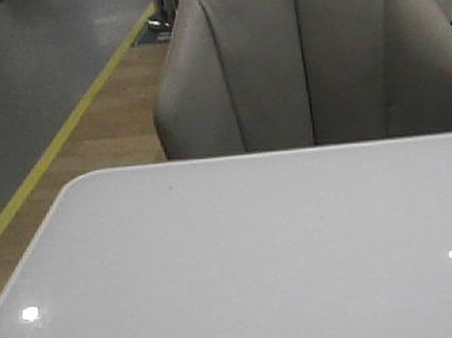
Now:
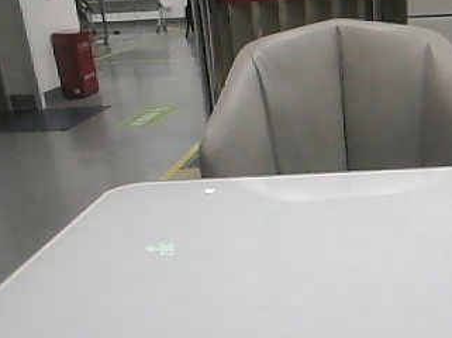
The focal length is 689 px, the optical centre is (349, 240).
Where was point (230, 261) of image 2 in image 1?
[201, 289]
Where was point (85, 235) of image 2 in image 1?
[49, 253]
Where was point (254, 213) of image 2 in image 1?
[219, 213]
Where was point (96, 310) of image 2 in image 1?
out of view
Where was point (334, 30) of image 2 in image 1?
out of view
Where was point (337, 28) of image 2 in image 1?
out of view
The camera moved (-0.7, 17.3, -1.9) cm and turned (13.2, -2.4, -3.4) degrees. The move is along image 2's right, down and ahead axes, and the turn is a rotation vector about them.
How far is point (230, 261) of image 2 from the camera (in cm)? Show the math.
Match in image 1: (201, 289)
Lens distortion: small
With the camera's turn undone = (201, 289) rotated by (-13.2, 2.4, 3.4) degrees = (218, 444)
Shift in y = 444 - 261 = 183 px
Pixels from centre = 444 - 240 = 204 px
Depth = (focal length * move down - pixels from centre * move ahead) / shift = (689 * 17.3 - 204 * (-1.9)) / 183 = (11919.7 - (-387.6)) / 183 = 12307.3 / 183 = 67.3 cm
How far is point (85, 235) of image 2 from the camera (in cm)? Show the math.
Match in image 1: (49, 253)
Lens distortion: small
With the camera's turn undone = (49, 253) rotated by (-13.2, 2.4, 3.4) degrees = (70, 396)
Shift in y = 396 - 235 = 161 px
Pixels from centre = 396 - 240 = 156 px
Depth = (focal length * move down - pixels from centre * move ahead) / shift = (689 * 17.3 - 156 * (-1.9)) / 161 = (11919.7 - (-296.4)) / 161 = 12216.1 / 161 = 75.9 cm
